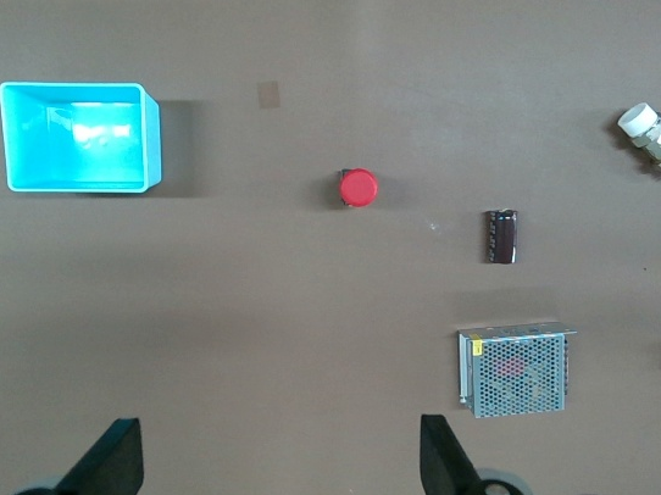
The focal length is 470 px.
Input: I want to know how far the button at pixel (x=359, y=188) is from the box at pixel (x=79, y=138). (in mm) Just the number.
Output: 327
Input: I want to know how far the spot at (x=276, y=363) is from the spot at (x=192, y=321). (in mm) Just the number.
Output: 116
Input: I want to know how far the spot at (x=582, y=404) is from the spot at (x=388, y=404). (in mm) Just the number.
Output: 249
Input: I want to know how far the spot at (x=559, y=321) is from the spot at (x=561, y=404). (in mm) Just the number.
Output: 99
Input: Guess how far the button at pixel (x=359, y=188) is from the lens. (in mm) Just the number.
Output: 480
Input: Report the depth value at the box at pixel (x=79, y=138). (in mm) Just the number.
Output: 529
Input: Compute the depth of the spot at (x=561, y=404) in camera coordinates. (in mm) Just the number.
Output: 570
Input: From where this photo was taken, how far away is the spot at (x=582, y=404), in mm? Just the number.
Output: 611
